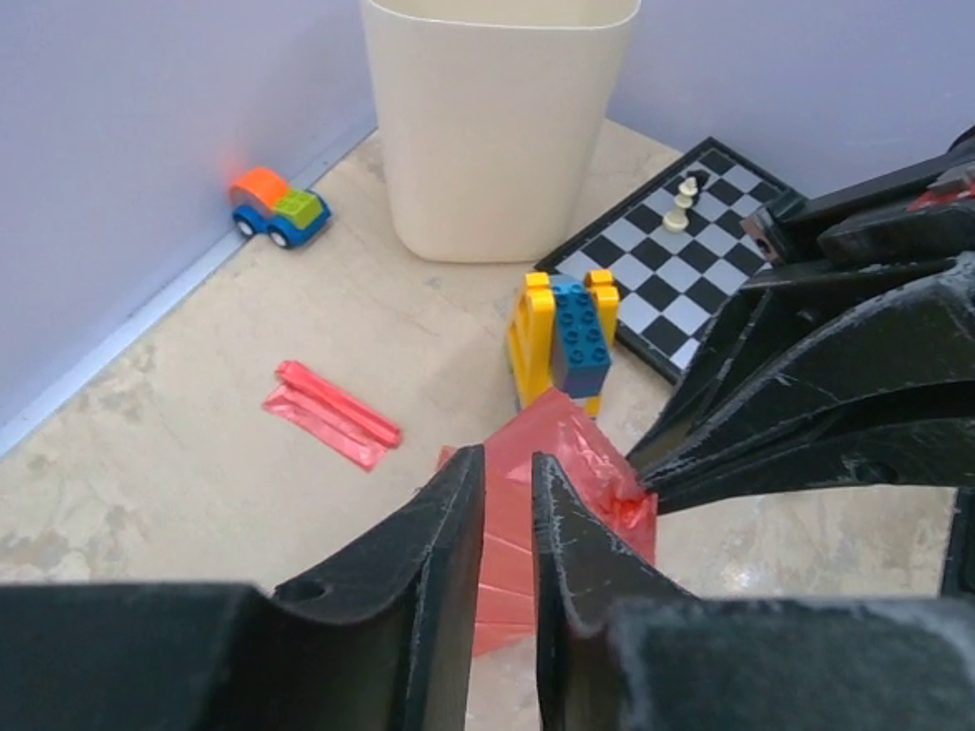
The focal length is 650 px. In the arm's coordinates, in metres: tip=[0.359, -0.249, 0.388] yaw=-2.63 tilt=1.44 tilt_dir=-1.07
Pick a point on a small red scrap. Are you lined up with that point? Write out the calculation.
Small red scrap: at (308, 401)
Spot straight below the gripper: (481, 686)
Error right in the picture ≈ -0.159 m
Error up in the picture ≈ 0.217 m
Picture right, in the arm's axes = (cos(yaw), sin(yaw)) = (cos(-2.63), sin(-2.63)) = (-0.872, -0.490)
Picture up, in the arm's axes = (-sin(yaw), cos(yaw)) = (0.490, -0.872)
Move = error right × picture right + error up × picture up = -0.159 × (-0.872, -0.490) + 0.217 × (0.490, -0.872) = (0.245, -0.111) m
Goal = tip + move = (0.359, -0.249) + (0.245, -0.111) = (0.604, -0.360) m
Distance to move = √(0.245² + (-0.111)²) = 0.269 m
Lined up (within 0.02 m)? 0.269 ≥ 0.02, so no
